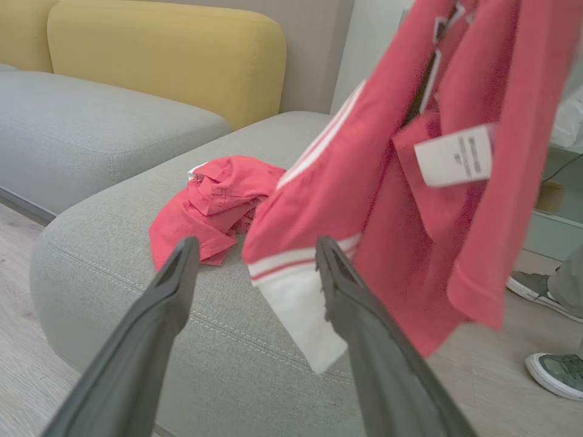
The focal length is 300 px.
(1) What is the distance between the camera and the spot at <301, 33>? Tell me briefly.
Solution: It's about 112.8cm away.
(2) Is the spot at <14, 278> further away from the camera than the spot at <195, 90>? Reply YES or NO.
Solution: NO
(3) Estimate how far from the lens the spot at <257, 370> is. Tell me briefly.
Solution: I'd estimate 31.9cm.
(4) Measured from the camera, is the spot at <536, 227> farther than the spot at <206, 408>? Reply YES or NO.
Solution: YES
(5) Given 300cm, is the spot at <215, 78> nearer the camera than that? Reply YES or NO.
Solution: YES
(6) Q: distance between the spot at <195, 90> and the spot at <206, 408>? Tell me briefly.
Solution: Looks like 107.2cm.
